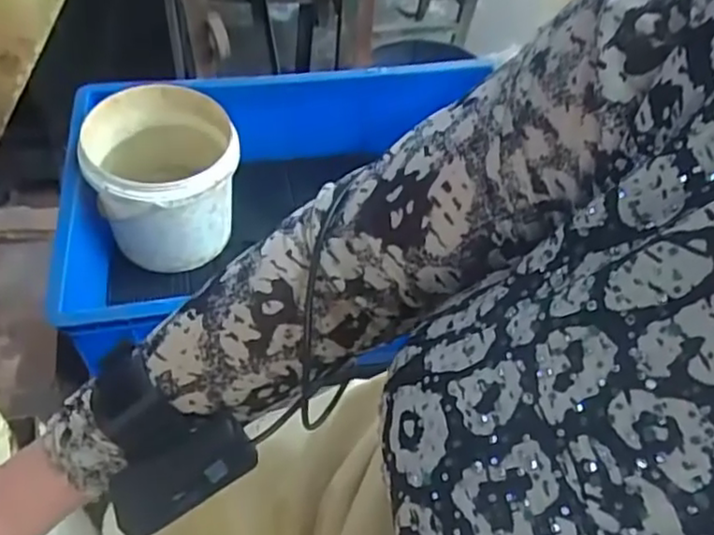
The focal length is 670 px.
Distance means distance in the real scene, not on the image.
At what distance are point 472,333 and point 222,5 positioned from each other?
6.378 ft

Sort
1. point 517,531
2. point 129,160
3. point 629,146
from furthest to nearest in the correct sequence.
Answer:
1. point 129,160
2. point 629,146
3. point 517,531

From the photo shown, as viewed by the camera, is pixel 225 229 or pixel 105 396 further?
pixel 225 229

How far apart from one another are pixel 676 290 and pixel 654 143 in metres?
0.05

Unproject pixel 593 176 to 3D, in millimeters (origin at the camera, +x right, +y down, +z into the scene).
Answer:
(85, -33, 243)

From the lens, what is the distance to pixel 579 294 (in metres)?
0.21

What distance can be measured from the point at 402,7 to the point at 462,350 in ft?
8.78

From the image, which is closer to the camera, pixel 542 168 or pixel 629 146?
pixel 629 146

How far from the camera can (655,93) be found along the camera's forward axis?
218mm

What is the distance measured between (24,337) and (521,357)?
149.2 cm

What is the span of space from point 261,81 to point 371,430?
19.63 inches

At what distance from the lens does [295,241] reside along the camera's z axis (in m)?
0.34

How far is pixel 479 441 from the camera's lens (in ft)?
0.73

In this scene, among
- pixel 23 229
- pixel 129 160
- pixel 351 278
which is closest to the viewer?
pixel 351 278

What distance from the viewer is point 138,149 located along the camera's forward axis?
0.78 metres

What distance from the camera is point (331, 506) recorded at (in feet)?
1.59

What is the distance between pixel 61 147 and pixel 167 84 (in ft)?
3.03

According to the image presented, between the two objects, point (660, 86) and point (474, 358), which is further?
point (474, 358)

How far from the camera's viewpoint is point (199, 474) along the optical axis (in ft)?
1.11

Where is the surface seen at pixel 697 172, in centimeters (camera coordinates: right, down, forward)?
(10.4, -2.9, 20.6)

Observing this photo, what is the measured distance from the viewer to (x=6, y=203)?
1.69 meters

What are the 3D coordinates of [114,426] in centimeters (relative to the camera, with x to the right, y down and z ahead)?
(-12.6, 8.2, 35.1)

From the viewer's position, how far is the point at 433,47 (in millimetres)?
2115
